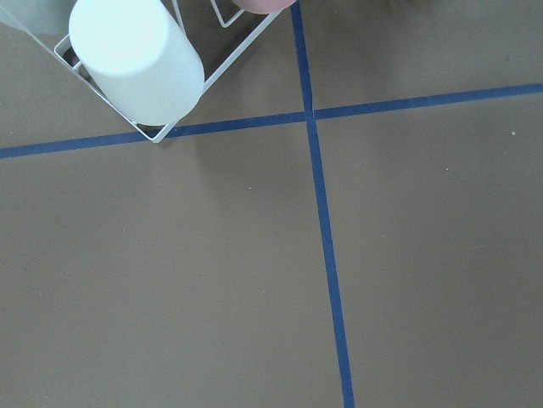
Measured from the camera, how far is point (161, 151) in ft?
1.252

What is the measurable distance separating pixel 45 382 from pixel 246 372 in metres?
0.188

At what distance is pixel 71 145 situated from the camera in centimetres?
38.0

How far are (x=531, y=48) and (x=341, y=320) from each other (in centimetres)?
32.9

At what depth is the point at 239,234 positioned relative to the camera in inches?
14.87

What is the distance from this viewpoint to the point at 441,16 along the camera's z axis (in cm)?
39.4

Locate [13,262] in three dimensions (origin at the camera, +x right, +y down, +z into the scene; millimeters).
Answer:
(-244, 53, 373)

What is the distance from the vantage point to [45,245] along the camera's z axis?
1.227 feet

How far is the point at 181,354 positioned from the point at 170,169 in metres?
0.174

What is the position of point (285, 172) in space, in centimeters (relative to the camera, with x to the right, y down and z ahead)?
(1.3, -3.2, 38.2)

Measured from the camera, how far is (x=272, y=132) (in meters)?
0.384

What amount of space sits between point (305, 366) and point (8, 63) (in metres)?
0.410

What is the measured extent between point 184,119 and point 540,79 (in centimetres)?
35.6

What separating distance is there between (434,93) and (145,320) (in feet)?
1.165

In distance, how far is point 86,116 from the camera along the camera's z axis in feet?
1.255

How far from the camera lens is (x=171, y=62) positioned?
0.240 meters

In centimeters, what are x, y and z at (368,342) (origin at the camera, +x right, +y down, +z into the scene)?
(9.1, 12.9, 37.3)

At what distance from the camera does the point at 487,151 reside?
38.6 cm
